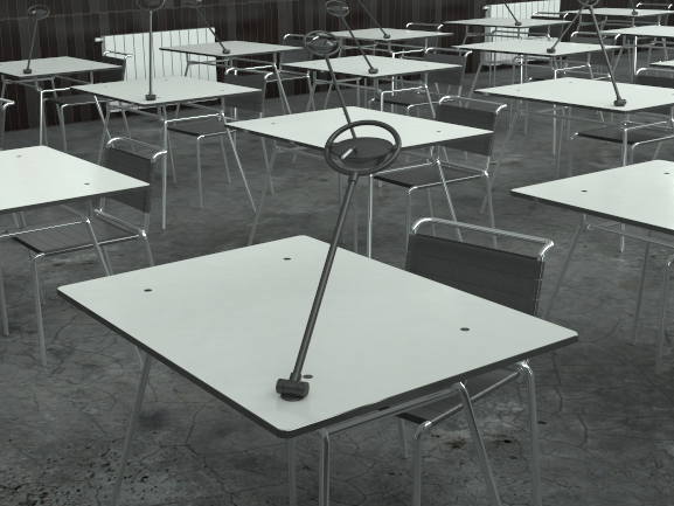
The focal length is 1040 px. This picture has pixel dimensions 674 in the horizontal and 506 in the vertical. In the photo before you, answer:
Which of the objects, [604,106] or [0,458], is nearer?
[0,458]

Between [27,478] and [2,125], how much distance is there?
8.01 feet

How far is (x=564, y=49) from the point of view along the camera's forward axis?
692cm

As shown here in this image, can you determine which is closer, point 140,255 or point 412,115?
point 140,255

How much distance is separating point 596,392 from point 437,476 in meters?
0.76

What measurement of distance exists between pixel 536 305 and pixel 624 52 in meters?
10.6

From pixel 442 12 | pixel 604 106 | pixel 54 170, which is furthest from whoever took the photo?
pixel 442 12

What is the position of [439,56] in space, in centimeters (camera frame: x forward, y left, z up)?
(671, -66, 126)

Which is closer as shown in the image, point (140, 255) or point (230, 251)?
point (230, 251)

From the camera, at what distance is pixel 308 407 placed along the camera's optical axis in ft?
5.65

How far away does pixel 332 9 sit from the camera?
20.0ft

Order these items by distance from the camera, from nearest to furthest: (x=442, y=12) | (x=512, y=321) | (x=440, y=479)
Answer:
(x=512, y=321) < (x=440, y=479) < (x=442, y=12)

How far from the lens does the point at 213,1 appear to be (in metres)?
8.86

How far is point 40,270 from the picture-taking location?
4.56m

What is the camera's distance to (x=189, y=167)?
6.62 metres

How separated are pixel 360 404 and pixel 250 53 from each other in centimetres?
568

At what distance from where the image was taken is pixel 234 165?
6.67m

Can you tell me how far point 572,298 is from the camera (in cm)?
419

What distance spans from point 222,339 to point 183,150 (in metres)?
5.33

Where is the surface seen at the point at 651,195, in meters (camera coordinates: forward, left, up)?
(3.08, -0.90, 0.17)

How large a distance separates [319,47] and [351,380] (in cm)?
245

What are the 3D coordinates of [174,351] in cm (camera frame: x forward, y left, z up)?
(195, 31, -19)

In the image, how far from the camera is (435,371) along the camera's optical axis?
1.86 metres
